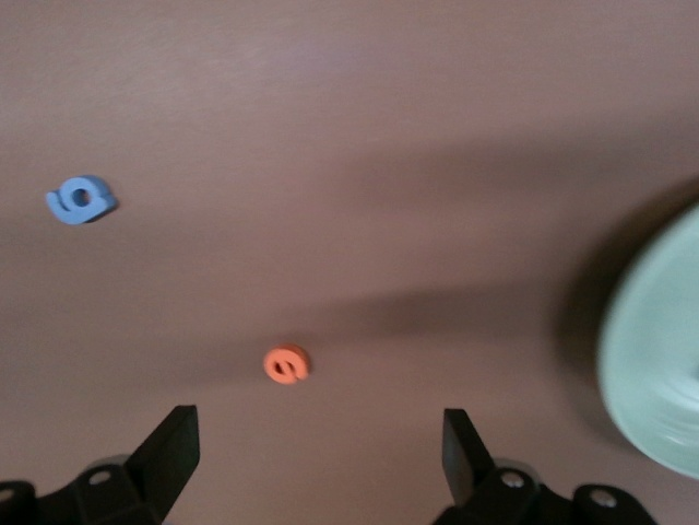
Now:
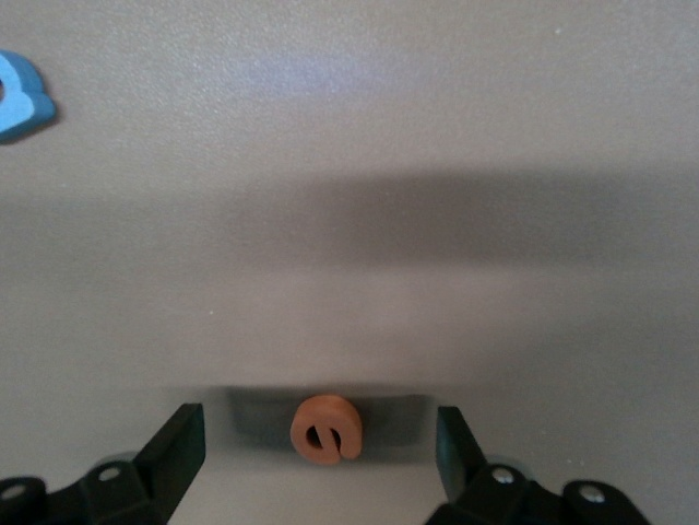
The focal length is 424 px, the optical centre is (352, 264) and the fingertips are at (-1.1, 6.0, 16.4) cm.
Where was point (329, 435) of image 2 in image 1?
[287, 367]
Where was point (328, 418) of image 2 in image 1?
[286, 357]
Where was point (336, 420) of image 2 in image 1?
[291, 358]
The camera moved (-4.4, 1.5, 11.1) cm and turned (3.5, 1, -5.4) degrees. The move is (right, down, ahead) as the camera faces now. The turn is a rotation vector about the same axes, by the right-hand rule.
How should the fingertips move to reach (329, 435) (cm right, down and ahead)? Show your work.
Match in image 1: (287, 367)
Lens distortion: small
Corrected for the turn = (287, 367) rotated by (-3.5, -1, 5.4) degrees = (267, 388)
Disparity in x = 267 - 329 = -62 px
Pixels from centre = 267 - 352 = -85 px
Depth = (focal length · move right - pixels from centre · move ahead) / disparity = (424 · (-4.4) - (-85) · 11.1) / (-62) = (-1865.6 - (-943.5)) / (-62) = -922.1 / (-62) = 14.9 cm
Right of the camera = (x - centre x) · depth / focal length = (329 - 352) · 14.9 / 424 = -0.8 cm
Down from the camera = (y - centre y) · depth / focal length = (435 - 264) · 14.9 / 424 = 6.0 cm
From the fingertips = (right, down, depth) - fingertips = (-0.8, 6.0, 14.9) - (-1.1, 6.0, 16.4) = (0.3, 0.0, -1.5) cm
Between the fingers? yes
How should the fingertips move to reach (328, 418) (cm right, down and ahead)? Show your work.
Match in image 1: (286, 357)
Lens distortion: small
Corrected for the turn = (286, 357) rotated by (-3.5, -1, 5.4) degrees = (267, 378)
Disparity in x = 267 - 328 = -61 px
Pixels from centre = 267 - 352 = -85 px
Depth = (focal length · move right - pixels from centre · move ahead) / disparity = (424 · (-4.4) - (-85) · 11.1) / (-61) = (-1865.6 - (-943.5)) / (-61) = -922.1 / (-61) = 15.1 cm
Right of the camera = (x - centre x) · depth / focal length = (328 - 352) · 15.1 / 424 = -0.9 cm
Down from the camera = (y - centre y) · depth / focal length = (418 - 264) · 15.1 / 424 = 5.5 cm
From the fingertips = (right, down, depth) - fingertips = (-0.9, 5.5, 15.1) - (-1.1, 6.0, 16.4) = (0.2, -0.5, -1.3) cm
Between the fingers? yes
